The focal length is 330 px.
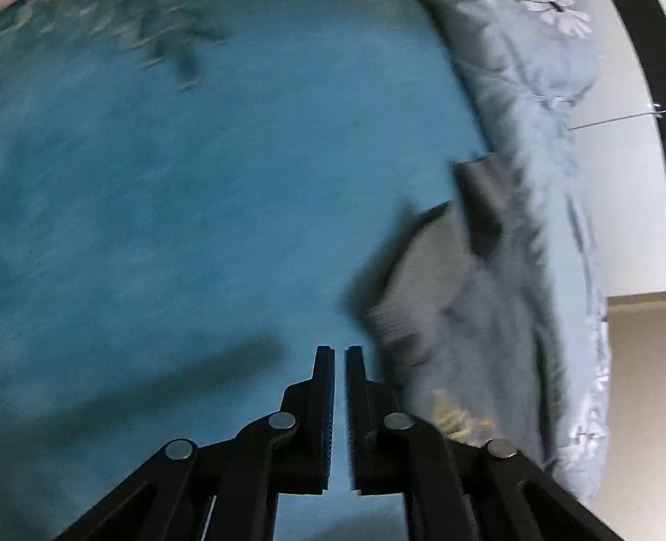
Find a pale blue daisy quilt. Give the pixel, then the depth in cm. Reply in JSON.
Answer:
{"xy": [532, 65], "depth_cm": 40.3}

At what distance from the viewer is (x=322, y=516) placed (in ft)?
0.45

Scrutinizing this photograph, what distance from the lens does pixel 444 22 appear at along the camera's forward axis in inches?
12.04

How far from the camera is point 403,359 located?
18.9 centimetres

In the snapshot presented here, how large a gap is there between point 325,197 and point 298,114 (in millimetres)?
45

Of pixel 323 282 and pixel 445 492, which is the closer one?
pixel 445 492

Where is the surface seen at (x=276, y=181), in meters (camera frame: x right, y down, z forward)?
(-0.025, -0.039, 0.142)

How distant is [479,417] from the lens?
0.860 feet

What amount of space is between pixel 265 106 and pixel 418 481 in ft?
0.51

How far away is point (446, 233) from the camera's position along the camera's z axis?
23.2 cm

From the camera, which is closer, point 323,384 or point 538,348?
point 323,384

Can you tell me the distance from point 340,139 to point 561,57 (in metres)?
0.77

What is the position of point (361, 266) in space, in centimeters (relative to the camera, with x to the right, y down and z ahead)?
(1.5, -0.2, 17.5)

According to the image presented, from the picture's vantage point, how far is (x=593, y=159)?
3.970 feet

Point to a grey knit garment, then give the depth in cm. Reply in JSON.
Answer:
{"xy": [472, 309], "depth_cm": 26.9}

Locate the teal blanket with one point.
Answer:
(142,211)

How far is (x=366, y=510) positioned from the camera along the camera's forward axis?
15.6 cm

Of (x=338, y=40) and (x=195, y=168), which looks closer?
(x=195, y=168)

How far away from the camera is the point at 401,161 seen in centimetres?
21.0

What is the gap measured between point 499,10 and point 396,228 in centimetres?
38.2
